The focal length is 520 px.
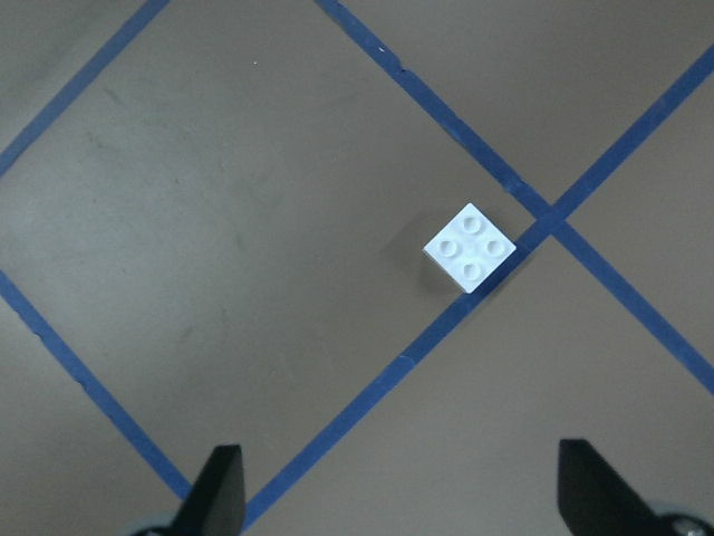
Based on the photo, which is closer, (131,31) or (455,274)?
(455,274)

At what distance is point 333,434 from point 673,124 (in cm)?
23.8

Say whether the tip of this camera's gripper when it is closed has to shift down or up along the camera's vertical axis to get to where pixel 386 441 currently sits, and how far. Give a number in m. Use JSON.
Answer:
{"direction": "down", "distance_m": 0.034}

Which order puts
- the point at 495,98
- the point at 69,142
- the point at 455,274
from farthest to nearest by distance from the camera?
the point at 69,142
the point at 495,98
the point at 455,274

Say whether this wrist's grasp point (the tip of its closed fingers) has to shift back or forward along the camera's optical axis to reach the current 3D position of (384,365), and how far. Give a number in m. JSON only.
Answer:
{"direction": "forward", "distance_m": 0.114}

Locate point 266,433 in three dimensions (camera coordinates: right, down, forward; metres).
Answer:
(-0.050, 0.089, 0.279)

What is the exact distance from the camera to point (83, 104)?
29.4 cm

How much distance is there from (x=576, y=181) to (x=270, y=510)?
23.7cm

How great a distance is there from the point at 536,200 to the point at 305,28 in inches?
6.11

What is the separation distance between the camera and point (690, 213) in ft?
0.86

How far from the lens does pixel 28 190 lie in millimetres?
295

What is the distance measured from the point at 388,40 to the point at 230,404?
8.43 inches

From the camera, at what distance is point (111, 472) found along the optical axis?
28.6 cm

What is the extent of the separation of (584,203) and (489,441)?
132mm

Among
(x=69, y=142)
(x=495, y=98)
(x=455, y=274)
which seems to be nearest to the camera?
(x=455, y=274)

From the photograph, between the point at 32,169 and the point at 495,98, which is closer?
the point at 495,98

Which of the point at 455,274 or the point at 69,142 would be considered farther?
the point at 69,142

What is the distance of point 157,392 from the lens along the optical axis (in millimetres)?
285

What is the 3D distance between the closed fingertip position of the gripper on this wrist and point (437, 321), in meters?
0.12

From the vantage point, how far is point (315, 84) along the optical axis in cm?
28.2

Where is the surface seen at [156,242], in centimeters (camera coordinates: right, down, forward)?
(-11.2, -1.4, 28.8)

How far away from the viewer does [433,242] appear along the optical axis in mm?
254

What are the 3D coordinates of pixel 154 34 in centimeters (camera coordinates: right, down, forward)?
(-11.5, -13.1, 29.1)

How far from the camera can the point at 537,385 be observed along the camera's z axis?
10.50 inches

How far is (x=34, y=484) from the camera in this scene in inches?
11.40

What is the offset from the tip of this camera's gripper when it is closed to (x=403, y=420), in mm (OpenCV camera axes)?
(11, 22, 112)

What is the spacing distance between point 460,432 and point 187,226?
183 millimetres
